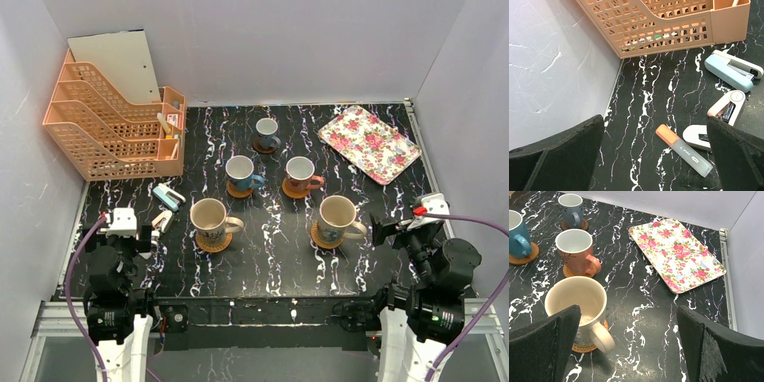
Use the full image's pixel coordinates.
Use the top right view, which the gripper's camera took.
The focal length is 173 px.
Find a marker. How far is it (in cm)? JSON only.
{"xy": [684, 150], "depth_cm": 29.0}
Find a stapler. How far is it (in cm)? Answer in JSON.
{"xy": [734, 71], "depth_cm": 31.4}
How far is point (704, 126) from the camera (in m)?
0.288
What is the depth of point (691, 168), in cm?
28.6
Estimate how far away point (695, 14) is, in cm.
33.8
